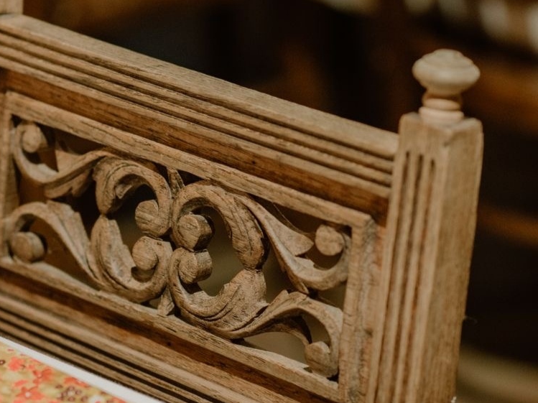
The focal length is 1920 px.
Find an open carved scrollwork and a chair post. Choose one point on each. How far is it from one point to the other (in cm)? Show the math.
Open carved scrollwork: pixel (178, 243), depth ≈ 155.7 cm
Chair post: pixel (424, 283), depth ≈ 137.6 cm
Gap across the image ≈ 17.5 cm
Depth gap = 155.7 - 137.6 = 18.1 cm
Distance = √(gap across the image² + depth gap²) = √(17.5² + 18.1²) = 25.2 cm
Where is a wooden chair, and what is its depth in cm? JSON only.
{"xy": [206, 232], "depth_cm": 153.1}
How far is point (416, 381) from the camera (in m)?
1.401
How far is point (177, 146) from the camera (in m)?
1.529
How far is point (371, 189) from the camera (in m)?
1.399
